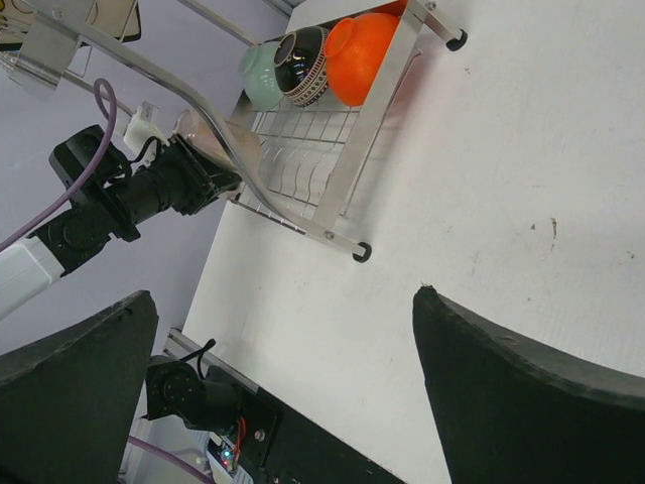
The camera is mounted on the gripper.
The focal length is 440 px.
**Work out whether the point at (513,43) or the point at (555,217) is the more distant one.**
point at (513,43)

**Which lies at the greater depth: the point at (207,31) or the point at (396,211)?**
point at (207,31)

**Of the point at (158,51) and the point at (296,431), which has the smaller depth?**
point at (296,431)

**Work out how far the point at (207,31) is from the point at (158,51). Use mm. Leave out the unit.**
108

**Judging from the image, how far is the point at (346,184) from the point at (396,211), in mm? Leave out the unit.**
63

